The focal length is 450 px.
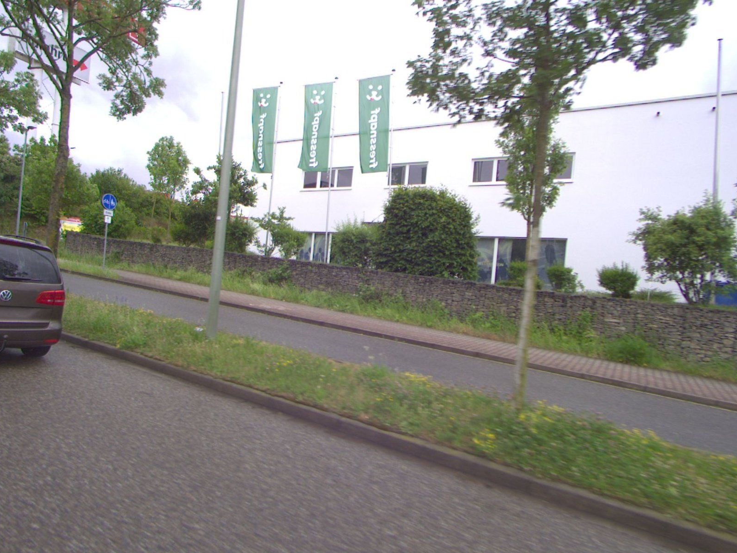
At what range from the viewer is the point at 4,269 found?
5.53 m

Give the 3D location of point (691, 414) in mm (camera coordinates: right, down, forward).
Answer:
(4788, 1979, 6904)

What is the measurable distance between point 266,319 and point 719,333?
1095cm

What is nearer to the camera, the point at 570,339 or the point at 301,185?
the point at 570,339

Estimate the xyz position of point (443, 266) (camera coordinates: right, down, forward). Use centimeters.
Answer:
(255, -34, 1570)

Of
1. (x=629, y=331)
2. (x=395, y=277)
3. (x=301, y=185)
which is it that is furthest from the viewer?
(x=301, y=185)

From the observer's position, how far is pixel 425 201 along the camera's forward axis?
16.2 meters

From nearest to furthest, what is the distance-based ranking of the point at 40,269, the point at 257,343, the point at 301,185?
the point at 40,269
the point at 257,343
the point at 301,185

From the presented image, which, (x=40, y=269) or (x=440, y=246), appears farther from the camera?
(x=440, y=246)

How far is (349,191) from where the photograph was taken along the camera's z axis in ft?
91.3

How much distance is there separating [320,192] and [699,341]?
21.8 metres

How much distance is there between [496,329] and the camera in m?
13.1

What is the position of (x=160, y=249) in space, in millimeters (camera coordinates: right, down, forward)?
(-10396, -1312, 22252)

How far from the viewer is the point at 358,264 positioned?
16334 mm

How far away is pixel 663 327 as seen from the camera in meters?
11.6

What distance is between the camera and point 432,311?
14.0 meters

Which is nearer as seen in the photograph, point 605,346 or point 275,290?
point 605,346

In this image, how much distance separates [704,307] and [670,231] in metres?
2.02

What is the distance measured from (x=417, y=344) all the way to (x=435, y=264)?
593 cm

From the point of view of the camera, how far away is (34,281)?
18.5 feet

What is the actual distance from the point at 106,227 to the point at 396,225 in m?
19.2

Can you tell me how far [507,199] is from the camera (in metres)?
5.25

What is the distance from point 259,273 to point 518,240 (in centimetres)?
1304
